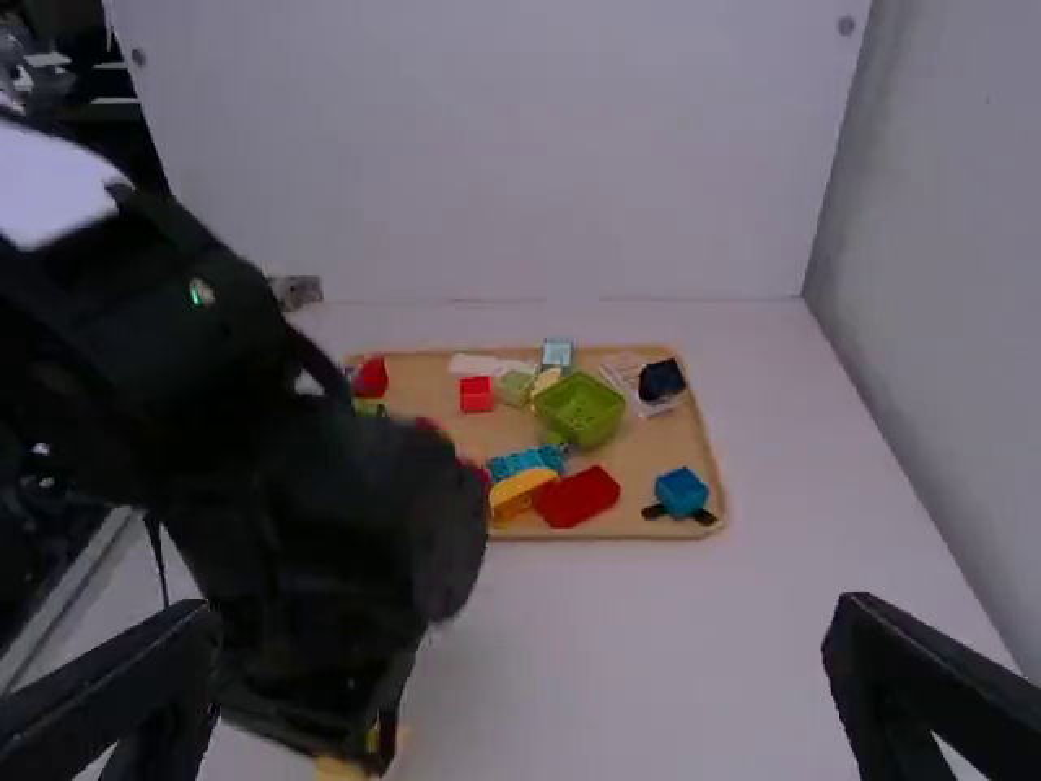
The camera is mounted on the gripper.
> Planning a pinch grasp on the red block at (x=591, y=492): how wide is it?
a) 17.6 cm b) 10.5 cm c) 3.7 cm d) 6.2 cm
c)
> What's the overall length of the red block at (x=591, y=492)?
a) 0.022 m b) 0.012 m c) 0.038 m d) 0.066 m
d)
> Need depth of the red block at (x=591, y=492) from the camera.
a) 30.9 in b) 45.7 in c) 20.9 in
c)
